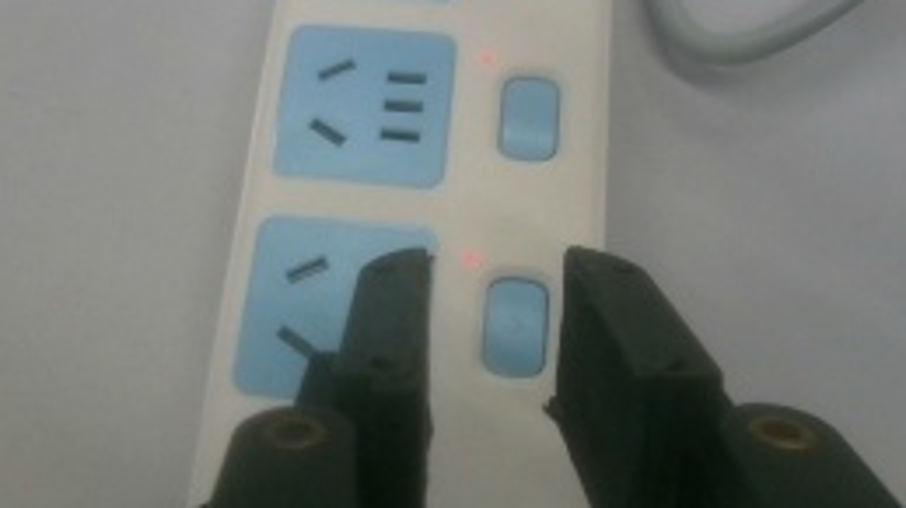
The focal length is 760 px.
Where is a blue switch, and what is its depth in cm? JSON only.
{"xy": [519, 324], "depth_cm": 13.9}
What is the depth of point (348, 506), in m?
0.06
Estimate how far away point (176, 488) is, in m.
0.16
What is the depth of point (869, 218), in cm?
17.4
